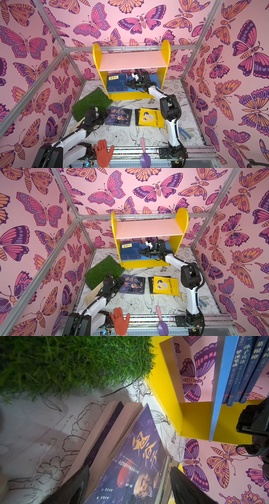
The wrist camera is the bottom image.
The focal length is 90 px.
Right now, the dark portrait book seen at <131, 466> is 51 mm from the gripper tips.
